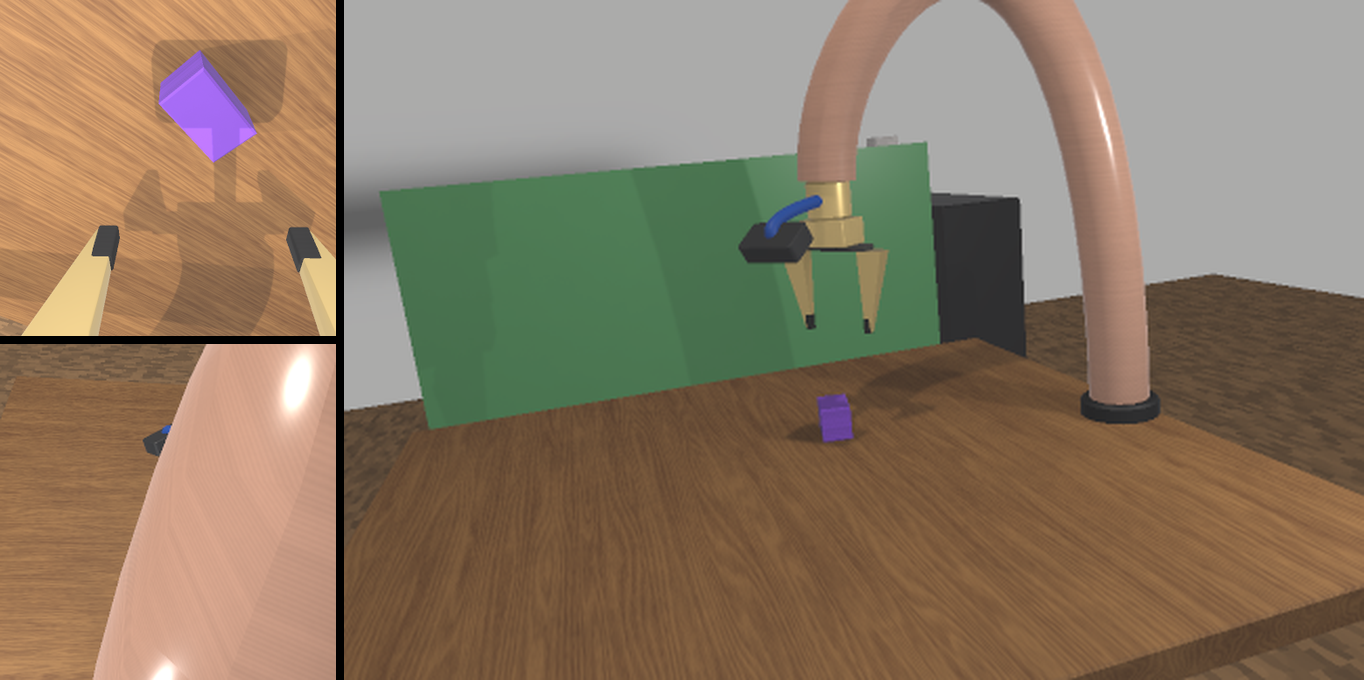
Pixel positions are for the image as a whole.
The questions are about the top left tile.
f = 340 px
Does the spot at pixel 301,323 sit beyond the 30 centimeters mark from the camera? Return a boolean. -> True
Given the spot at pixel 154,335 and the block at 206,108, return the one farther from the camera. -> The spot at pixel 154,335
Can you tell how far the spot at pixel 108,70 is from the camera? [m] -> 0.235 meters
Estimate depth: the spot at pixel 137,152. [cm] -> 27.1 centimeters
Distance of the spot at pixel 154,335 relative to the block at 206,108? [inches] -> 12.8 inches
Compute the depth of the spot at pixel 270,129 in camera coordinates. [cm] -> 25.7 centimeters
